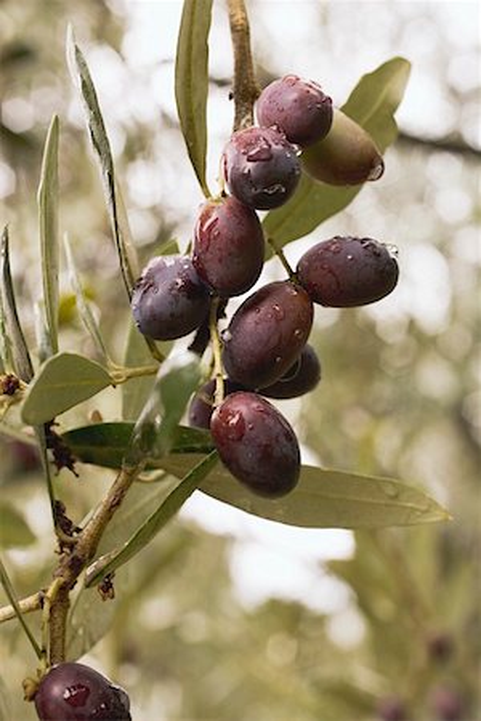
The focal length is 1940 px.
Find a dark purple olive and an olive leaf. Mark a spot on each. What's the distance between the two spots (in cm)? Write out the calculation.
Dark purple olive: pixel (255, 444), depth: about 33.6 cm
Olive leaf: pixel (294, 507), depth: about 39.7 cm
Difference across the image: about 1.8 cm
Depth difference = 39.7 - 33.6 = 6.1 cm
Distance = sqrt(difference across the image^2 + depth difference^2) = sqrt(1.8^2 + 6.1^2) = 6.4 cm
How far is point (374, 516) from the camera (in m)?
0.396
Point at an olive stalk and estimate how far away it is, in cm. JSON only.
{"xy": [217, 353], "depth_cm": 35.9}
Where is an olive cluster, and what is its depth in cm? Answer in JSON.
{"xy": [279, 303], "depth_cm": 35.3}
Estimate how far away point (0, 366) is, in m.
0.396
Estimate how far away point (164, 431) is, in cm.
33.7
